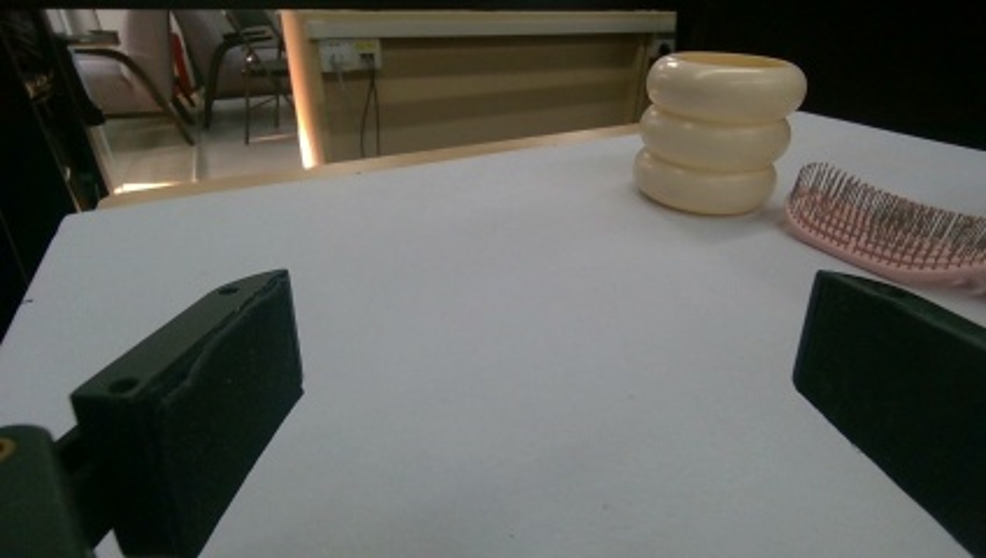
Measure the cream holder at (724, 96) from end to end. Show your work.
Real size ≈ 9.9 cm
Edge pixels: (640, 119), (787, 144)
Apparent size = √((787 - 640)² + (144 - 119)²) = 149 px
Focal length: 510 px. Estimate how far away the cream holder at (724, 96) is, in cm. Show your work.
Depth = focal length · real size / apparent size = 510 · 9.9 / 149 = 33.9 cm
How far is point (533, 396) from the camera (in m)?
0.201
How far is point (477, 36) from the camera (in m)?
1.525
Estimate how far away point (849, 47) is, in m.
1.124
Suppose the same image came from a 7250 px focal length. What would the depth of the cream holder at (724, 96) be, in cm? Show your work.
Depth = focal length · real size / apparent size = 7250 · 9.9 / 149 = 481.7 cm
